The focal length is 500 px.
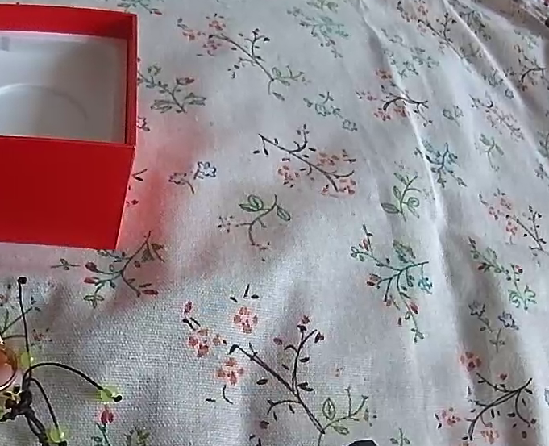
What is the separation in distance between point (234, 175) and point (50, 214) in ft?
0.299

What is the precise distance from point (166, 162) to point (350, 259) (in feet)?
0.309

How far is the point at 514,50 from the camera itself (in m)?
0.411

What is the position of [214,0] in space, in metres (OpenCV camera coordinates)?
(-0.032, -0.154, 0.320)

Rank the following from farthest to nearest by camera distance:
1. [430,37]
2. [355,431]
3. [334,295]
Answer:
[430,37]
[334,295]
[355,431]

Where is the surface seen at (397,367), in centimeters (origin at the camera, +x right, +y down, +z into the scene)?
(5.4, 5.8, 20.0)

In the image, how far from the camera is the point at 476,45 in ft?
1.303

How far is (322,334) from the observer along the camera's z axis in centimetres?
19.5

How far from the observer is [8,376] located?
143mm

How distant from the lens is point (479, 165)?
1.010ft

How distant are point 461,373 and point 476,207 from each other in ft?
0.352

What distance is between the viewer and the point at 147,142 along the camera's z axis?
0.767ft

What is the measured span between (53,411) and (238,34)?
24.8 cm

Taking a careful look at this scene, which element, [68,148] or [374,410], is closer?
[68,148]

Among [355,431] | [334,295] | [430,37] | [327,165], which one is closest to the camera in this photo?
[355,431]

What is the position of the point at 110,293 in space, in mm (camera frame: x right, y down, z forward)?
(-60, 26, 173)

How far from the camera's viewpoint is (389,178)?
266mm

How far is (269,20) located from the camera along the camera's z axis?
1.058 feet

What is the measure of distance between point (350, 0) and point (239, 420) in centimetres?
33.5

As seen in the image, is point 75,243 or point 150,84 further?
point 150,84

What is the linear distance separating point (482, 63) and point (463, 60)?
2.2 cm

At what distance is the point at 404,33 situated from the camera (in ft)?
1.242

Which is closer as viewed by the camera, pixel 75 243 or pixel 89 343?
pixel 89 343
